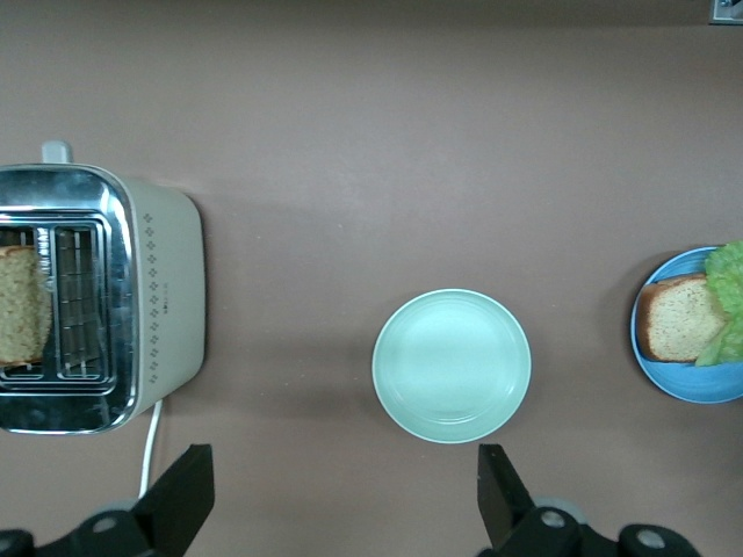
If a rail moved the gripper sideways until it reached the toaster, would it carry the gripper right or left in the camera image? left
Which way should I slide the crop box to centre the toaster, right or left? left
